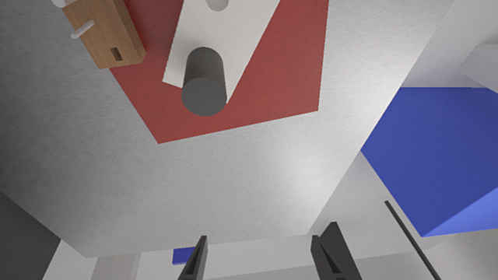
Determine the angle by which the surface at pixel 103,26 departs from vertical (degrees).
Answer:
approximately 90 degrees
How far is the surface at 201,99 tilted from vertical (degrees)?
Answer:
approximately 90 degrees
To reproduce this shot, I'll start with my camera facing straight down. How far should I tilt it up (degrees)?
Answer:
approximately 45 degrees
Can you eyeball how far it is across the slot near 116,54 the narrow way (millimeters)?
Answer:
approximately 8 mm
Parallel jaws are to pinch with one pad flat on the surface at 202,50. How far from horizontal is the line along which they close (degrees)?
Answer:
approximately 1 degree
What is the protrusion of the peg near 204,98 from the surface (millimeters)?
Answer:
approximately 65 mm
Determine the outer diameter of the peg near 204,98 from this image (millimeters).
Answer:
approximately 39 mm
